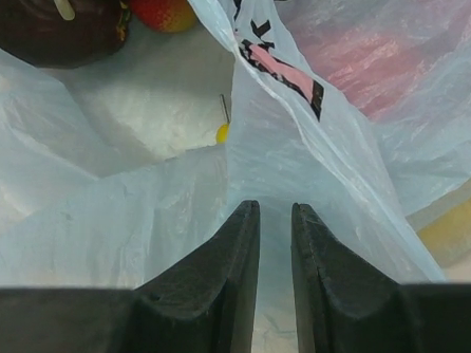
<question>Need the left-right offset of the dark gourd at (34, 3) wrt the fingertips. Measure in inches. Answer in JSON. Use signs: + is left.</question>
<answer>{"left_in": 4.7}</answer>
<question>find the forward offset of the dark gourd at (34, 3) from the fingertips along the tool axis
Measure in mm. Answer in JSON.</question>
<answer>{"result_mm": 118}</answer>
